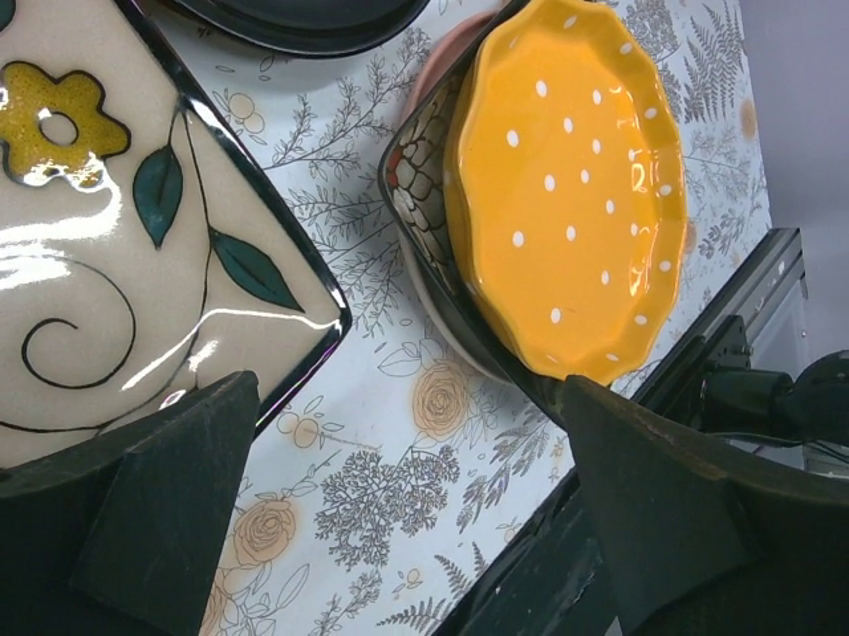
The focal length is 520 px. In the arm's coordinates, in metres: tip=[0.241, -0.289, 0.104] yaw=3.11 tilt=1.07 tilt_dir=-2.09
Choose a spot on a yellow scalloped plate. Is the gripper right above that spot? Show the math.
Yellow scalloped plate: at (567, 204)
Where the gripper would land: (277, 367)
Error right in the picture ~ 0.139 m
Error up in the picture ~ 0.080 m
Picture right, in the arm's axes = (cos(yaw), sin(yaw)) = (cos(3.11), sin(3.11)) = (-1.000, 0.032)
Picture up, in the arm's axes = (-sin(yaw), cos(yaw)) = (-0.032, -1.000)
Move = error right * picture right + error up * picture up = 0.139 * (-1.000, 0.032) + 0.080 * (-0.032, -1.000) = (-0.142, -0.076) m
New position = tip + move = (0.241, -0.289) + (-0.142, -0.076) = (0.099, -0.365) m
Length of the move = sqrt((-0.142)**2 + (-0.076)**2) = 0.161 m
Lined up (within 0.02 m)? 0.161 >= 0.02, so no
